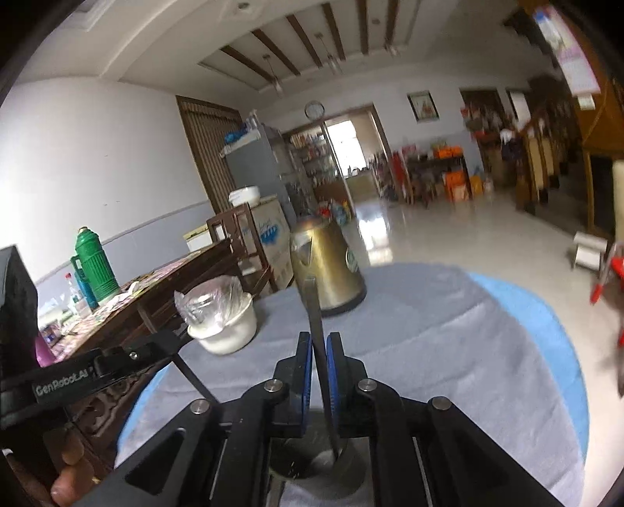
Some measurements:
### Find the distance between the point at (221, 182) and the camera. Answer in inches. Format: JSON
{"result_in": 102}

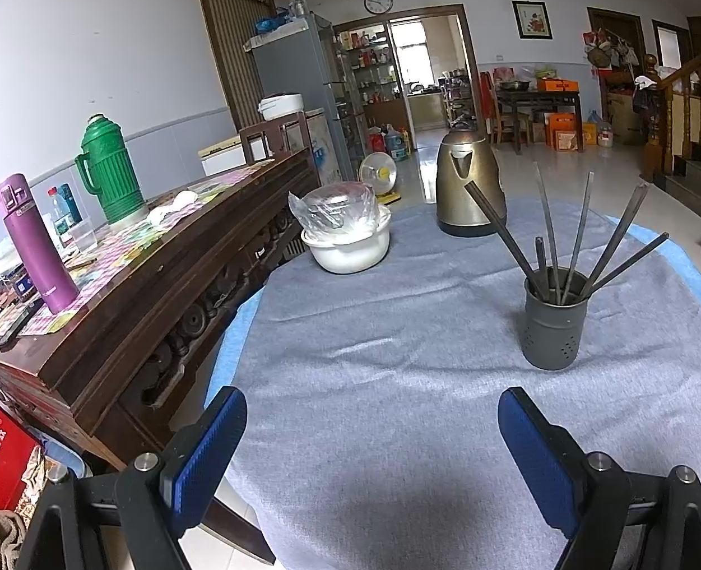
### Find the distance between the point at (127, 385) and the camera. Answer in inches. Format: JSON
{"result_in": 15}

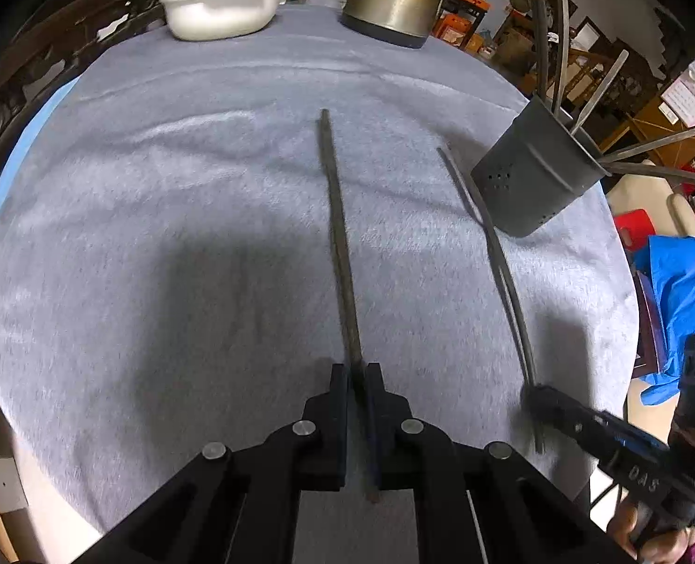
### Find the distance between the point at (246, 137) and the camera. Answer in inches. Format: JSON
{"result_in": 7}

